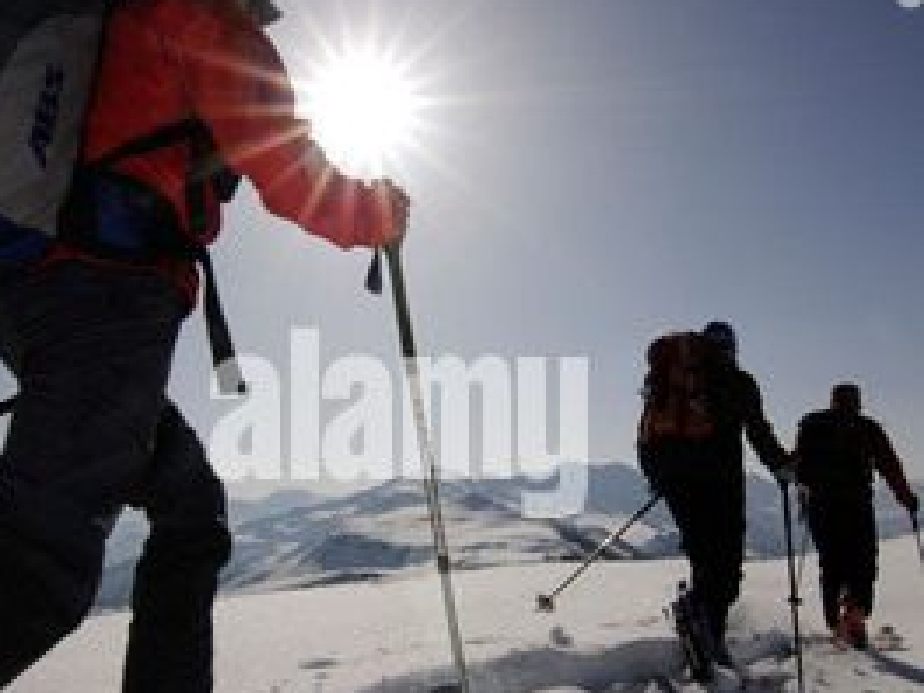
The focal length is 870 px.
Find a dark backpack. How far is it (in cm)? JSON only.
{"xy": [677, 393], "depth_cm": 377.5}
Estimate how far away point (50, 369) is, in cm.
155.0
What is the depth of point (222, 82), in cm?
164.5
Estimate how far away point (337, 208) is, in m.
1.829
